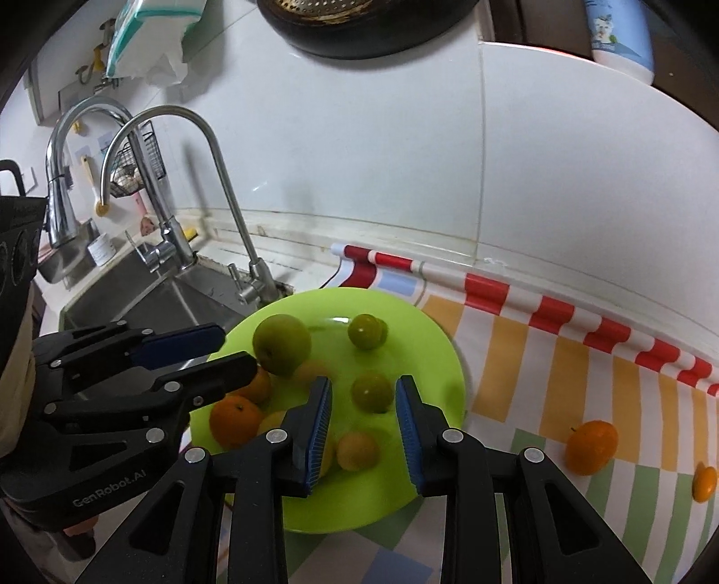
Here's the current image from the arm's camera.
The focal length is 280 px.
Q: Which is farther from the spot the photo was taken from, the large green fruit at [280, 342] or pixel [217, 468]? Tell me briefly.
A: Farther: the large green fruit at [280, 342]
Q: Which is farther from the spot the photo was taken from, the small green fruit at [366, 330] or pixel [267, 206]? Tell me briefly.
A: Farther: pixel [267, 206]
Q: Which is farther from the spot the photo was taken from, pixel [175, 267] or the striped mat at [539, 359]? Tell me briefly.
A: Farther: pixel [175, 267]
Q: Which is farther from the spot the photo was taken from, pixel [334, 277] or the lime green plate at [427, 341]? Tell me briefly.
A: Farther: pixel [334, 277]
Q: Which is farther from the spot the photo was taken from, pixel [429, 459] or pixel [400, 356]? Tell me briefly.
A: Farther: pixel [400, 356]
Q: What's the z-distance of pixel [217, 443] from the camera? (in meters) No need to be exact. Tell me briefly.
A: Looks like 0.17 meters.
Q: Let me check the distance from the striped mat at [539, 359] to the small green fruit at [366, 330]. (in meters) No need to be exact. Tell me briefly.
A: Estimated: 0.16 meters.
